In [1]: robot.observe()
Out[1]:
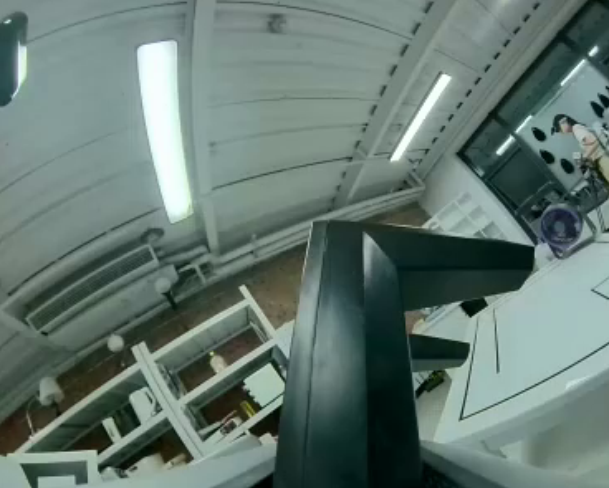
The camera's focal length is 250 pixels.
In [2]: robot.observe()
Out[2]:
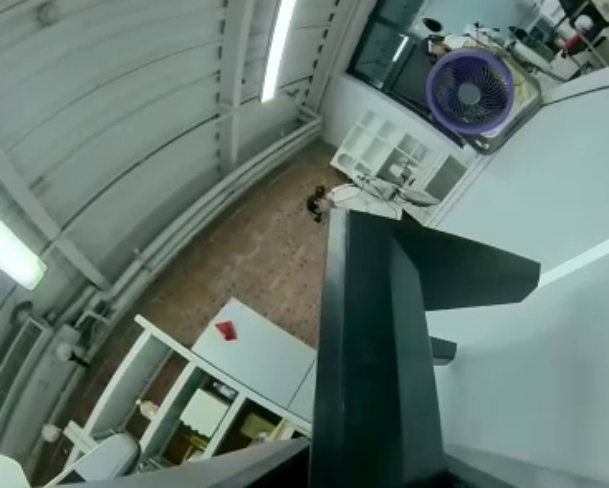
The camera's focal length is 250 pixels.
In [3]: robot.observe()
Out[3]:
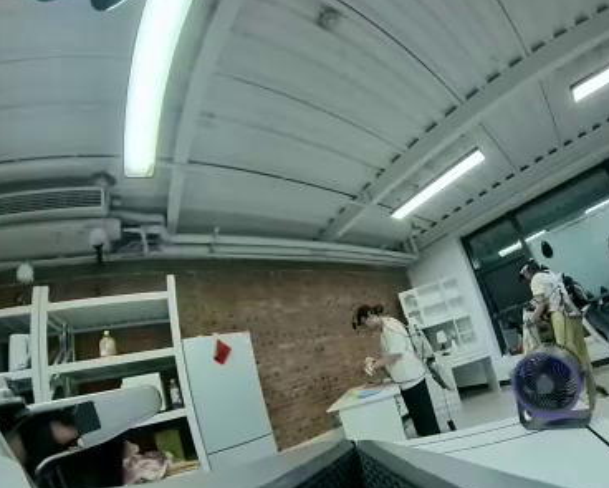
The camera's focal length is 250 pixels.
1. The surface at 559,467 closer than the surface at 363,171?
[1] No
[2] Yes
[2] Yes
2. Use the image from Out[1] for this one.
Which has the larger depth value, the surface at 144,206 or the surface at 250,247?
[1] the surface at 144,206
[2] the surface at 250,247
[2] the surface at 250,247
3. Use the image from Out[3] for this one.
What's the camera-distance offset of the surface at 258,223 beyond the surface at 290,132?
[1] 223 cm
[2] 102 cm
[2] 102 cm
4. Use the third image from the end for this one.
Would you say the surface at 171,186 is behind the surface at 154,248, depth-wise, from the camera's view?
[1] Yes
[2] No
[2] No
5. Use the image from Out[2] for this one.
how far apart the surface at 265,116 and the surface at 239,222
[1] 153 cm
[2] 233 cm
[1] 153 cm
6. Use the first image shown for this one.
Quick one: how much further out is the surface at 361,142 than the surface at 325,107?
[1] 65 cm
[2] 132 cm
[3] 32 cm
[1] 65 cm
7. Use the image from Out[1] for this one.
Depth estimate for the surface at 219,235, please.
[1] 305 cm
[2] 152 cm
[1] 305 cm
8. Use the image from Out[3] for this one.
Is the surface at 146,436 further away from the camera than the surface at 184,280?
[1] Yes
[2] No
[2] No
